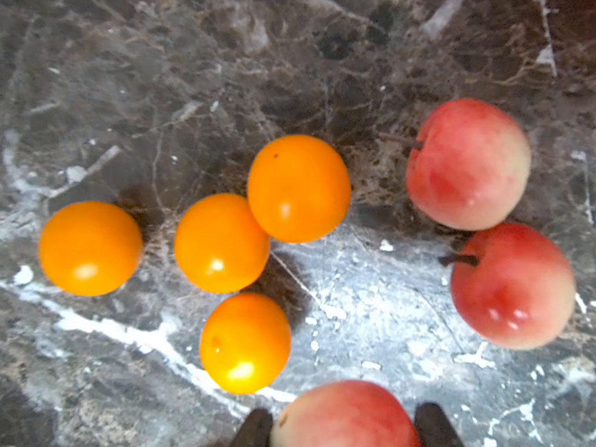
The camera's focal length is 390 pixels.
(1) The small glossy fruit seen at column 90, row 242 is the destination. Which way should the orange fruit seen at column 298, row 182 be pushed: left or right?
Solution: Left
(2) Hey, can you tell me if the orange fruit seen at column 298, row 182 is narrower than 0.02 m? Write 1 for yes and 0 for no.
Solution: 0
